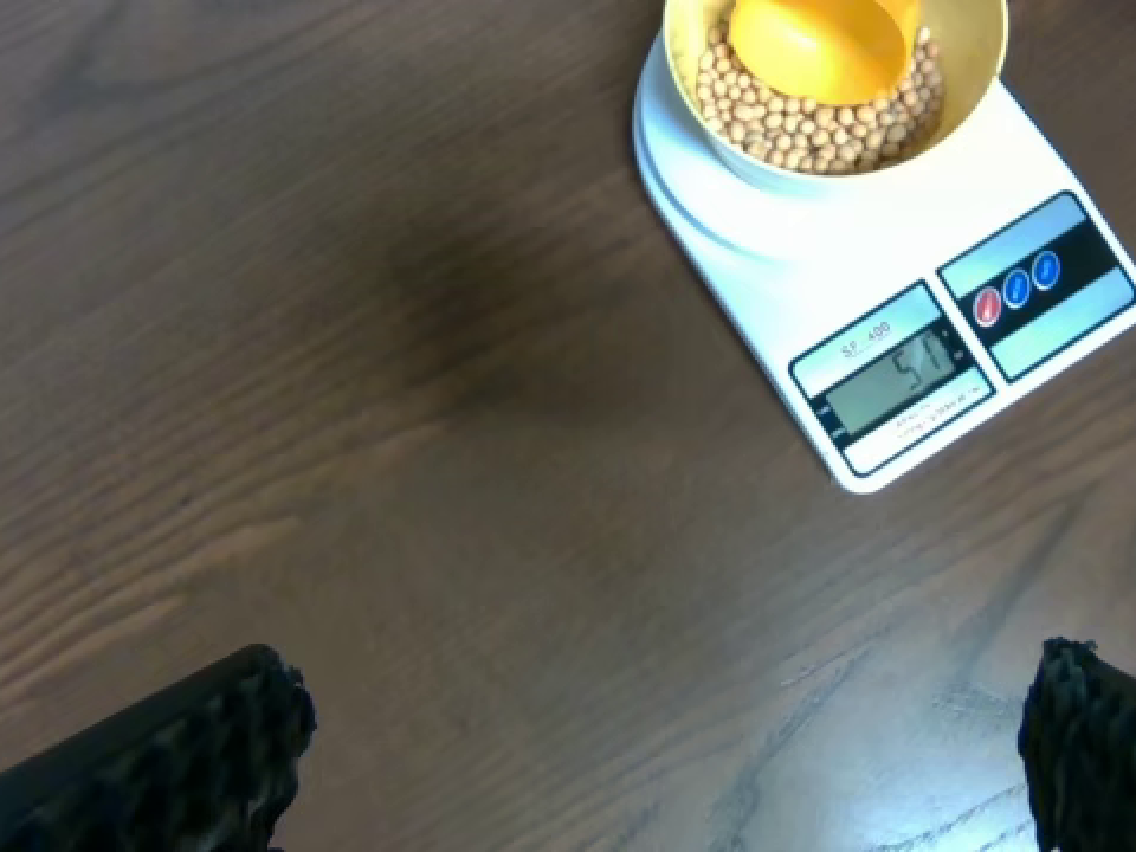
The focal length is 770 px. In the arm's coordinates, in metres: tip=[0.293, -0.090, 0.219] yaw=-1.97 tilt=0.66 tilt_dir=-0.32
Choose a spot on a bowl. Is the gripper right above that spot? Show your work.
Bowl: at (966, 57)
Going straight down, the gripper lands at: (699, 620)
Offset right in the image: about 0.101 m
Offset up in the image: about 0.208 m
Image right, in the arm's axes = (cos(yaw), sin(yaw)) = (cos(-1.97), sin(-1.97)) = (-0.389, -0.921)
Image up, in the arm's axes = (-sin(yaw), cos(yaw)) = (0.921, -0.389)
Move = offset right * image right + offset up * image up = 0.101 * (-0.389, -0.921) + 0.208 * (0.921, -0.389) = (0.152, -0.174) m
Target = tip + move = (0.293, -0.090) + (0.152, -0.174) = (0.445, -0.264) m
Distance to move = sqrt(0.152^2 + (-0.174)^2) = 0.231 m
Lined up (within 0.02 m)? 0.231 >= 0.02, so no
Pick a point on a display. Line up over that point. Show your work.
Display: at (905, 375)
Going straight down, the gripper lands at: (699, 620)
Offset right in the image: about 0.083 m
Offset up in the image: about 0.098 m
Image right, in the arm's axes = (cos(yaw), sin(yaw)) = (cos(-1.97), sin(-1.97)) = (-0.389, -0.921)
Image up, in the arm's axes = (-sin(yaw), cos(yaw)) = (0.921, -0.389)
Move = offset right * image right + offset up * image up = 0.083 * (-0.389, -0.921) + 0.098 * (0.921, -0.389) = (0.058, -0.115) m
Target = tip + move = (0.293, -0.090) + (0.058, -0.115) = (0.351, -0.205) m
Distance to move = sqrt(0.058^2 + (-0.115)^2) = 0.129 m
Lined up before the move (within 0.02 m)? 0.129 >= 0.02, so no
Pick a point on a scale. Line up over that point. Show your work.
Scale: at (914, 299)
Going straight down, the gripper lands at: (699, 620)
Offset right in the image: about 0.088 m
Offset up in the image: about 0.128 m
Image right, in the arm's axes = (cos(yaw), sin(yaw)) = (cos(-1.97), sin(-1.97)) = (-0.389, -0.921)
Image up, in the arm's axes = (-sin(yaw), cos(yaw)) = (0.921, -0.389)
Move = offset right * image right + offset up * image up = 0.088 * (-0.389, -0.921) + 0.128 * (0.921, -0.389) = (0.084, -0.131) m
Target = tip + move = (0.293, -0.090) + (0.084, -0.131) = (0.377, -0.221) m
Distance to move = sqrt(0.084^2 + (-0.131)^2) = 0.156 m
Lined up before the move (within 0.02 m)? 0.156 >= 0.02, so no
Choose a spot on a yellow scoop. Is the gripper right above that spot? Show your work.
Yellow scoop: at (824, 48)
Going straight down, the gripper lands at: (699, 620)
Offset right in the image: about 0.049 m
Offset up in the image: about 0.212 m
Image right, in the arm's axes = (cos(yaw), sin(yaw)) = (cos(-1.97), sin(-1.97)) = (-0.389, -0.921)
Image up, in the arm's axes = (-sin(yaw), cos(yaw)) = (0.921, -0.389)
Move = offset right * image right + offset up * image up = 0.049 * (-0.389, -0.921) + 0.212 * (0.921, -0.389) = (0.176, -0.128) m
Target = tip + move = (0.293, -0.090) + (0.176, -0.128) = (0.469, -0.218) m
Distance to move = sqrt(0.176^2 + (-0.128)^2) = 0.218 m
Lined up (within 0.02 m)? 0.218 >= 0.02, so no
